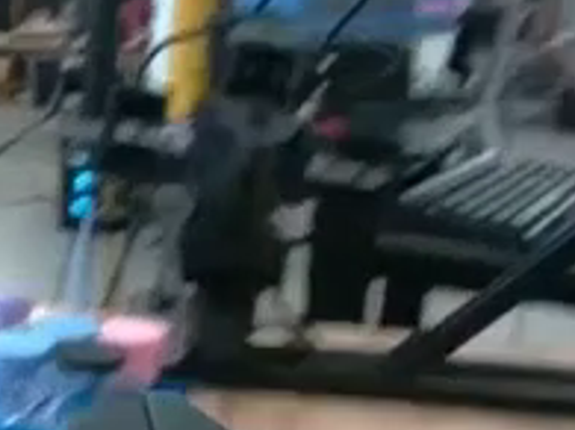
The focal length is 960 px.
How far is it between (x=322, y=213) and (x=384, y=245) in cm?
7.1

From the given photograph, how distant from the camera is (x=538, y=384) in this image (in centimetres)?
80.4

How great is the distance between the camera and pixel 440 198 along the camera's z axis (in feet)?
3.498

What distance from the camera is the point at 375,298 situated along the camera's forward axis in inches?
41.74

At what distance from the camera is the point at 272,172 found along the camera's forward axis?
2.014 feet

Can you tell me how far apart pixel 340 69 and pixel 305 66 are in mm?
565

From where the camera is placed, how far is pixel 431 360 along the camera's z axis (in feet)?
2.589

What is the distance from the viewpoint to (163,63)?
1.101 meters

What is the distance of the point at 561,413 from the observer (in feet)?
2.580

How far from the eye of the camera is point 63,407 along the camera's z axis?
22.26 inches

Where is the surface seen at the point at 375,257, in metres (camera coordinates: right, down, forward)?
(0.085, 0.045, 1.041)

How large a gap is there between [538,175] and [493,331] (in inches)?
14.05

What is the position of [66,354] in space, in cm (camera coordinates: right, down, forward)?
(-13.1, 8.3, 55.5)

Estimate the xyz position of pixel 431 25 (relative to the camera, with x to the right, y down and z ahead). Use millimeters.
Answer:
(186, -259, 1405)

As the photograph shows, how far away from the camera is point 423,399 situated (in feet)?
2.548
